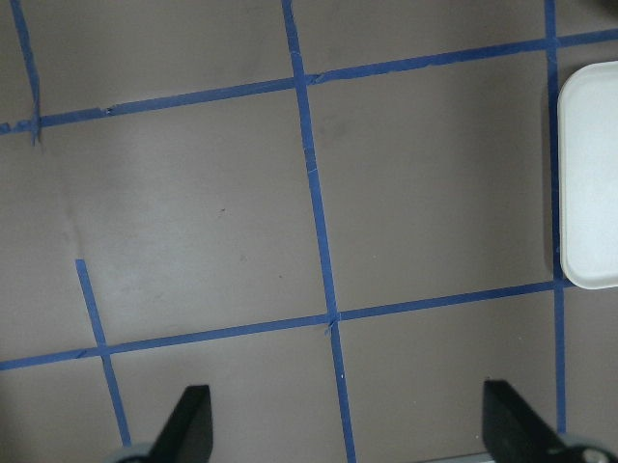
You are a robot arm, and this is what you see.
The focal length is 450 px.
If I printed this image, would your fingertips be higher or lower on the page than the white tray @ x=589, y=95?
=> lower
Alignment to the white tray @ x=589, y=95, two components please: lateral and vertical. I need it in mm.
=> 255 mm to the right and 157 mm up
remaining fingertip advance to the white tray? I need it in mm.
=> 290 mm
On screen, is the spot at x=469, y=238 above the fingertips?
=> yes
